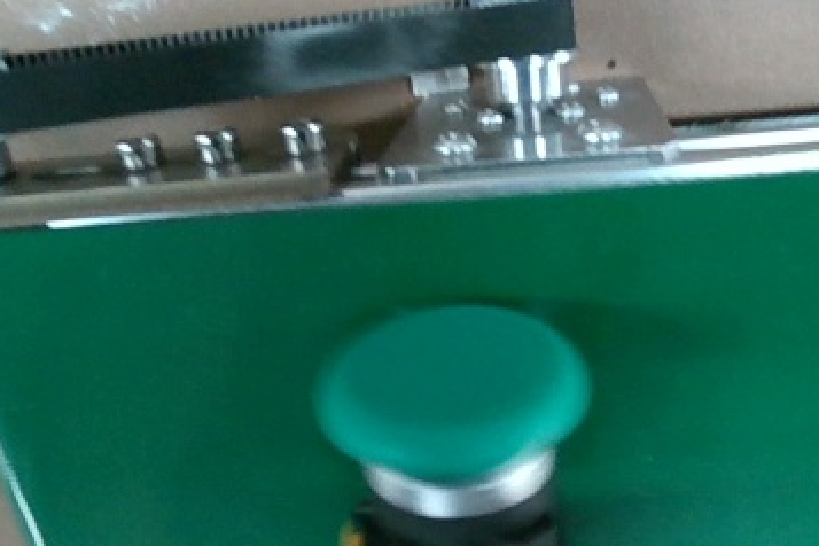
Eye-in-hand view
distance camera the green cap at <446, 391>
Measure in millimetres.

140

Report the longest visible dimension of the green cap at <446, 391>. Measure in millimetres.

43

